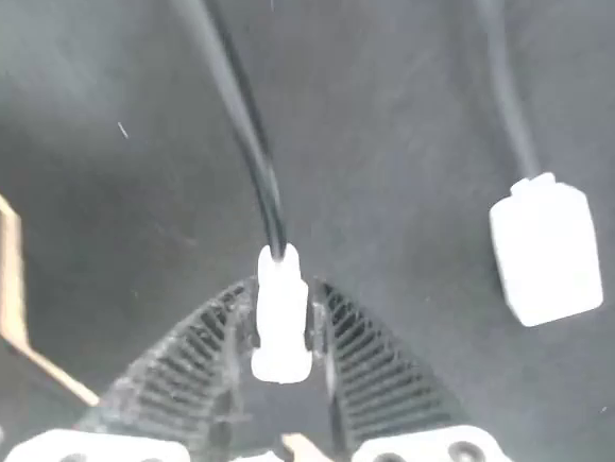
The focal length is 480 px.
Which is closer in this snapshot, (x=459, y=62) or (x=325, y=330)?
(x=325, y=330)

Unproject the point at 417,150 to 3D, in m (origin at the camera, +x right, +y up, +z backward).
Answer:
(0.043, 0.031, -0.186)

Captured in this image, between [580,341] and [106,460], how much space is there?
0.204 meters

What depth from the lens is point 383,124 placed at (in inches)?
7.21

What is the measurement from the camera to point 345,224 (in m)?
0.197

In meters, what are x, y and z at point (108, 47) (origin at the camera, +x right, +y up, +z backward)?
(-0.072, 0.067, -0.177)

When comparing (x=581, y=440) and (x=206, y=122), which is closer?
(x=206, y=122)

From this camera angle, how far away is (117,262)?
0.205 m

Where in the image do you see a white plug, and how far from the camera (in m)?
[282, 339], 0.125 m

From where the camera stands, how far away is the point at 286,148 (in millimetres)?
187

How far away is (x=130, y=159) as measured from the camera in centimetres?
19.1

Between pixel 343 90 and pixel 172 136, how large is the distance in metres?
0.068

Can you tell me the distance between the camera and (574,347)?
0.212 m

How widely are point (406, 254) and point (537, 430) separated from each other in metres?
0.111

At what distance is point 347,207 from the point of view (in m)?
0.194

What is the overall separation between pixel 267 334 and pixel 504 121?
0.122 metres

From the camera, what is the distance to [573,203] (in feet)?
0.571

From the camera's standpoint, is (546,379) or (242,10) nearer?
(242,10)
